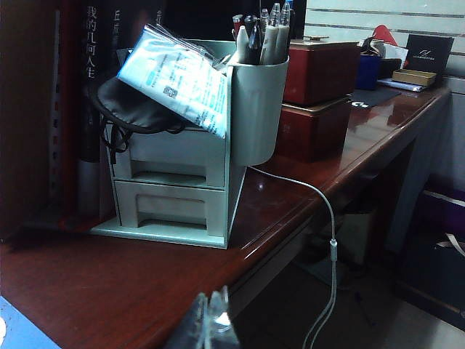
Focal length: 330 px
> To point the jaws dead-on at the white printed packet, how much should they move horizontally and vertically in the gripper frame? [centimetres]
Left: 5.6 cm and up: 0.9 cm
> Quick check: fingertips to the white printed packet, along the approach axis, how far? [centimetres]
22.8 cm
